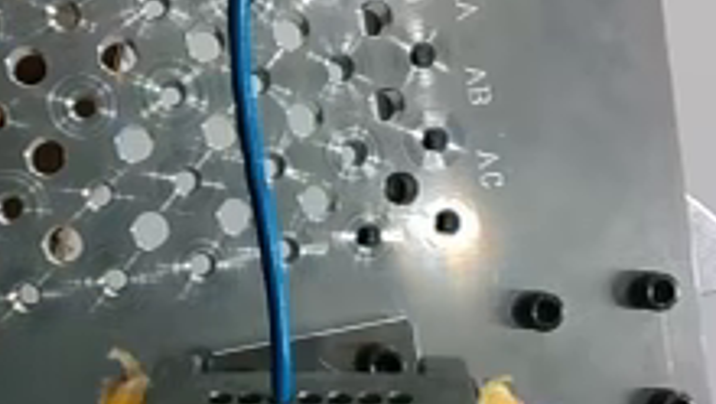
estimated depth of the spot at pixel [711, 281]:
11 inches
depth to the spot at pixel [460, 327]:
9 inches
dist the spot at pixel [460, 327] to the spot at pixel [711, 281]:
3 inches
the spot at pixel [310, 291] distance from viewpoint:
9 inches
